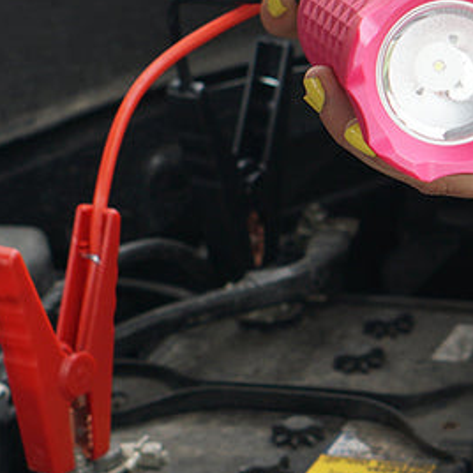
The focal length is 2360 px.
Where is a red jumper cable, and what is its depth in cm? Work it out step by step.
Location: (87, 302)
Edges: (27, 461), (217, 16)
Span in the image = sqrt((217 - 27)^2 + (461 - 16)^2) = 484 px
Actual span ≈ 22.0 cm
Depth = focal length * actual span / span in the image = 2360 * 22.0 / 484 = 107.3 cm
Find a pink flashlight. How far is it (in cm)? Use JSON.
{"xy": [431, 60], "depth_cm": 87.7}
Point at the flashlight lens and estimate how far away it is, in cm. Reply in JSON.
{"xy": [447, 73], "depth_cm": 88.0}
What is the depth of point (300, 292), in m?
1.259
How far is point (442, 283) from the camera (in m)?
1.416
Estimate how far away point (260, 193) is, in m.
1.277
